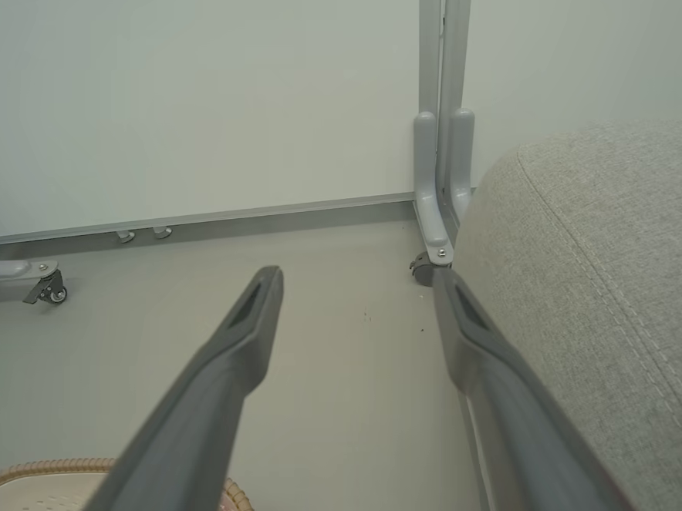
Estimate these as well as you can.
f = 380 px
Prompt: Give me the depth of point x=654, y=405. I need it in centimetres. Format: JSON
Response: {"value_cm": 15.9}

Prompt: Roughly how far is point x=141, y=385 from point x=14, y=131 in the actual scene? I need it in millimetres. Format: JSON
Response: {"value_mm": 518}

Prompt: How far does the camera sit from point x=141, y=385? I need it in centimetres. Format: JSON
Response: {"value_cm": 57.7}

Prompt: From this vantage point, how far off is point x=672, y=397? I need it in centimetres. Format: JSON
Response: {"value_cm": 15.5}

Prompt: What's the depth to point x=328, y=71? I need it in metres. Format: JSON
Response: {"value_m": 0.609}

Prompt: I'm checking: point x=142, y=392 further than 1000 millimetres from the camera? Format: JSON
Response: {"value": false}

